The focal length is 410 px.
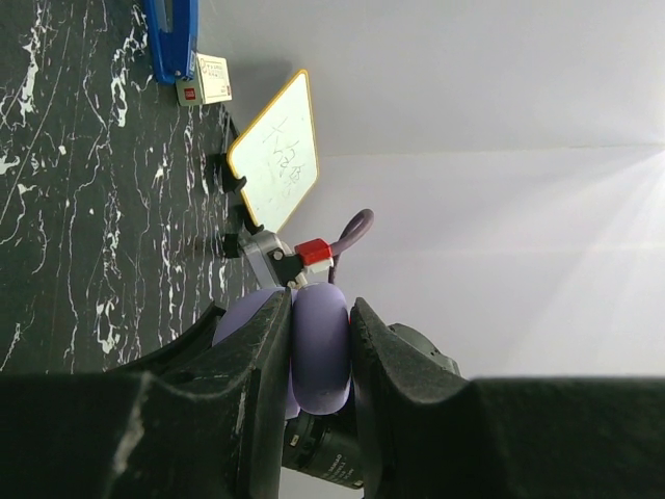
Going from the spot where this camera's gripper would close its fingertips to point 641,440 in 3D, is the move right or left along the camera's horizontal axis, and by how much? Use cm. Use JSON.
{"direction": "right", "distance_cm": 2.6}

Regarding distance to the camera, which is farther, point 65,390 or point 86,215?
point 86,215

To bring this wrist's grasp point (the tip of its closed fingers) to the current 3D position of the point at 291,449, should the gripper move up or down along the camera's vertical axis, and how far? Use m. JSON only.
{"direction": "down", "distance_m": 0.103}

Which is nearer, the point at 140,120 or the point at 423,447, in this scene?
the point at 423,447

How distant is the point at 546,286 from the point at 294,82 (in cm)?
64.4

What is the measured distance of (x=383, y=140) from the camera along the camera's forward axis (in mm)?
897

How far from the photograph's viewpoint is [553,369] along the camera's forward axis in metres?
0.803

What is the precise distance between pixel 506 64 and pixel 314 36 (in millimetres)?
323

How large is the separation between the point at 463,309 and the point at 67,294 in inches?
29.33

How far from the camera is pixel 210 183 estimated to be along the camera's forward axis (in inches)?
23.06

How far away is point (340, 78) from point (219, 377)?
69.2 centimetres

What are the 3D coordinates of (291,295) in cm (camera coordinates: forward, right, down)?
(14.5, -1.2, 1.5)

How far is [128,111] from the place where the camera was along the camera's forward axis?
365mm

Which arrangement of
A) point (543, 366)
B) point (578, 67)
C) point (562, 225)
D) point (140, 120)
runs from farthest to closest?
point (562, 225), point (543, 366), point (578, 67), point (140, 120)

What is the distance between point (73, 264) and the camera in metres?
0.280

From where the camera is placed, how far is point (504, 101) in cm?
76.0

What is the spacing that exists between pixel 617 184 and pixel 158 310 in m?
0.964

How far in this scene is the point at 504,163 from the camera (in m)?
0.920

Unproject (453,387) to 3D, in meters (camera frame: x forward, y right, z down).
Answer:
(0.069, 0.022, 0.023)

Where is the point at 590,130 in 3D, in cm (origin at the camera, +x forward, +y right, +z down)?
(85.4, 56.3, -25.8)

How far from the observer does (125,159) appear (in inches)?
14.02

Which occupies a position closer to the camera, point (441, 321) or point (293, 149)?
point (293, 149)

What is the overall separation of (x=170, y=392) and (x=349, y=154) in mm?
947

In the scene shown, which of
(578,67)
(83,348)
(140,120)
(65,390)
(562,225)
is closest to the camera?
(65,390)

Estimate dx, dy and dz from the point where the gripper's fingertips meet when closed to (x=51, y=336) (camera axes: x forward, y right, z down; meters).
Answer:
(0.106, -0.171, 0.034)

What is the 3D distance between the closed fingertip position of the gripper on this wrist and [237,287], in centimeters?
57.2

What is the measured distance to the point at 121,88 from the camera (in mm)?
355
